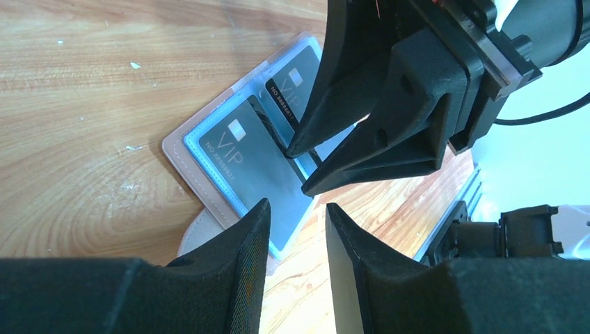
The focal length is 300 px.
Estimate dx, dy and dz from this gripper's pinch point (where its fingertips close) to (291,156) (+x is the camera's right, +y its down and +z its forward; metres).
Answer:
(-0.005, -0.028, 0.050)

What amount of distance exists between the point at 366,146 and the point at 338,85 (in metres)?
0.037

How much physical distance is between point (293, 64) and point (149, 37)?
9.2 centimetres

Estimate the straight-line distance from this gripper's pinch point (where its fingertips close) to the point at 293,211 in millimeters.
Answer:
57

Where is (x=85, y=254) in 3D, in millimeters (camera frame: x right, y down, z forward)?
(-88, 34, 121)

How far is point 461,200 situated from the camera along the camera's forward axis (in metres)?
0.552

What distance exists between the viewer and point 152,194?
0.469ft

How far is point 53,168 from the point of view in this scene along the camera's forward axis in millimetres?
116

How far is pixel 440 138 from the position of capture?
0.431 feet

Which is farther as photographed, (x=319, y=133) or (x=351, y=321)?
(x=319, y=133)

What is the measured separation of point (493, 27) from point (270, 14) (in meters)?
0.162

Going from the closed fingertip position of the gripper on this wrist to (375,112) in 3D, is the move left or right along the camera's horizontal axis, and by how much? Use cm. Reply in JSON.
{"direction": "right", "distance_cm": 3.2}

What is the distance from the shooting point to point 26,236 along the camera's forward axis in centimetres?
10.8

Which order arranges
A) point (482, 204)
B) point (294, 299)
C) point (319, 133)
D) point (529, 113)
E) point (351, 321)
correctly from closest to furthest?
point (351, 321) → point (319, 133) → point (294, 299) → point (529, 113) → point (482, 204)

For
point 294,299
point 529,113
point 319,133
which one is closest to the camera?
point 319,133

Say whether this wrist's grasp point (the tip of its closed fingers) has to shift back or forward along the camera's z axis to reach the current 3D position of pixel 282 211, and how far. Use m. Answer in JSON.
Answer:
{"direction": "forward", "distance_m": 0.048}

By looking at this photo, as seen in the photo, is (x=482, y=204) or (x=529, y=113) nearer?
(x=529, y=113)

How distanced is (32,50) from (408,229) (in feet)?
1.186

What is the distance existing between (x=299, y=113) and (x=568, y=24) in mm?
141

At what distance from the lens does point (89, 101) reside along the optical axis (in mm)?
127

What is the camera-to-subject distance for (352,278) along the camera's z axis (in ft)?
0.229

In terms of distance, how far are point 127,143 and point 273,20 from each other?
0.140m

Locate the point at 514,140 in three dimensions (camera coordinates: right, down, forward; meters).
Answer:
(0.466, -0.063, 0.647)

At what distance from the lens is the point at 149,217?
0.464 ft

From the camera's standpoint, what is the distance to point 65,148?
119 mm

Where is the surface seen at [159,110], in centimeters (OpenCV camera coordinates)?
(-7.0, -3.0, 14.9)

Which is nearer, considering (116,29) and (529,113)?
(116,29)
